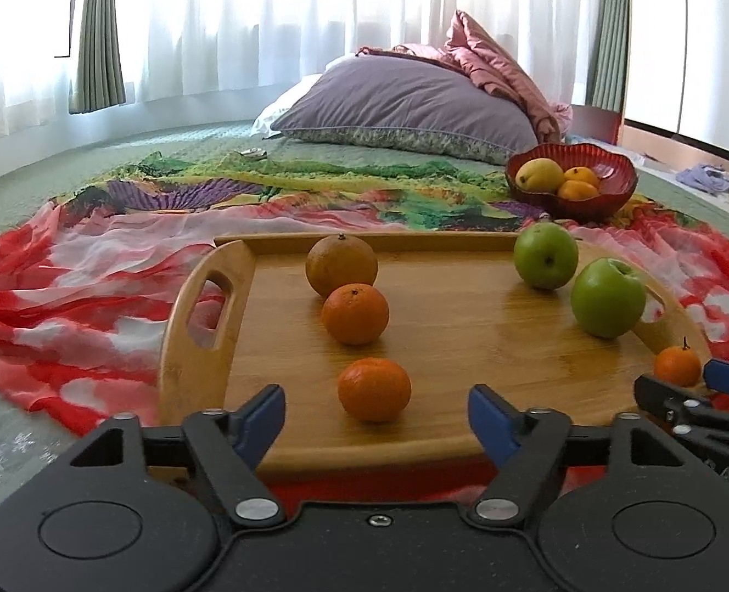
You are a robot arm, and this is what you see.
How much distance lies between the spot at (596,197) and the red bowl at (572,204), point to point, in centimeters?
3.6 cm
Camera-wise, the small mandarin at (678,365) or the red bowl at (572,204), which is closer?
the small mandarin
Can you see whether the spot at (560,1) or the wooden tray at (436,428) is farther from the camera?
the spot at (560,1)
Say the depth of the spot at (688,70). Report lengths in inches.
36.5 in
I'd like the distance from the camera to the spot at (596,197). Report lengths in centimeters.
48.1 cm
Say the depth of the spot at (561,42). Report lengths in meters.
1.383 m
